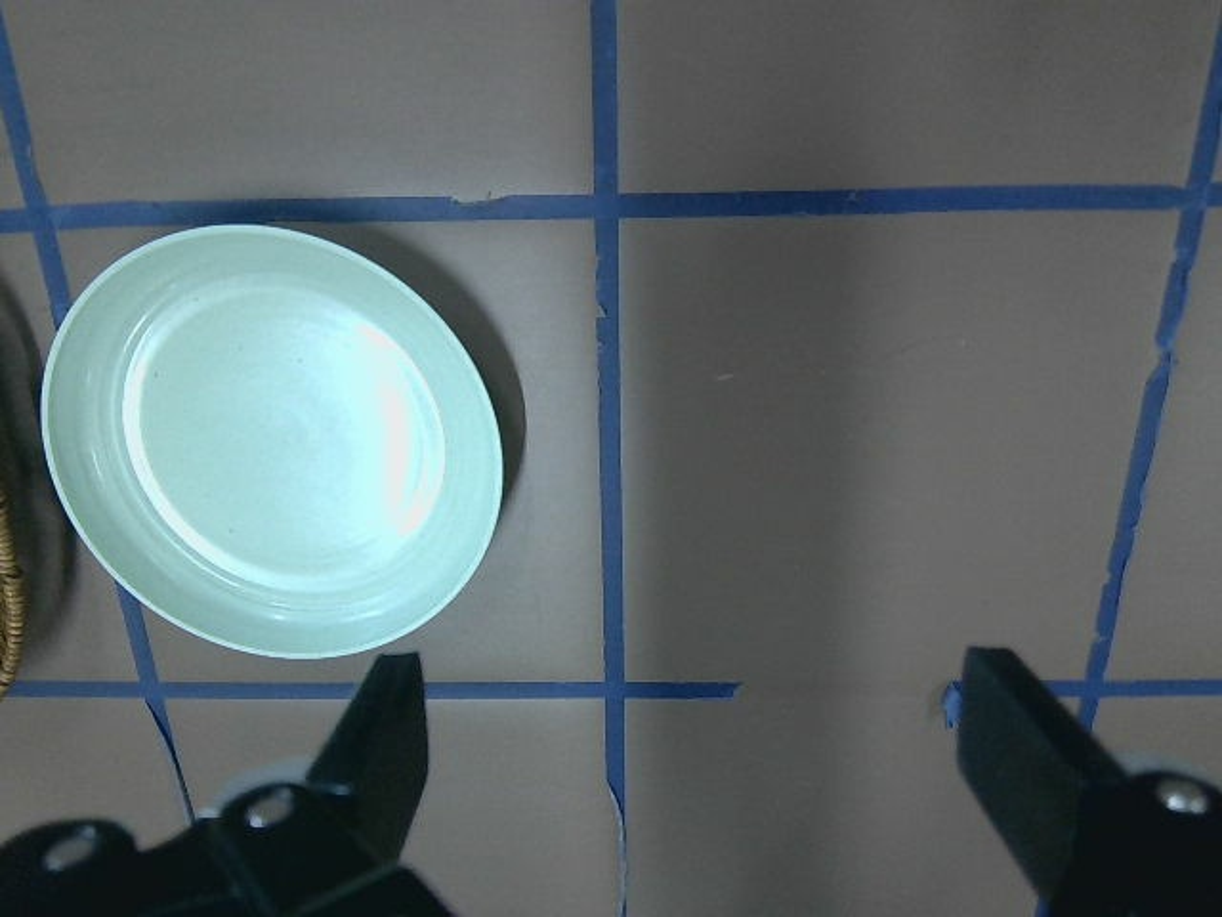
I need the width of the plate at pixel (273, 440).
My estimate is 0.196 meters.
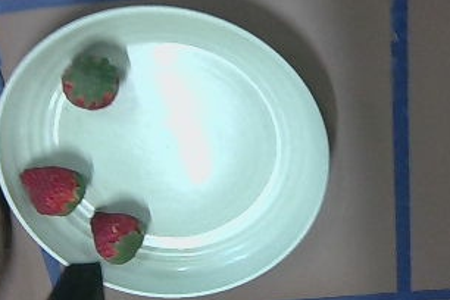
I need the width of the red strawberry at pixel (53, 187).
My estimate is 0.034 meters.
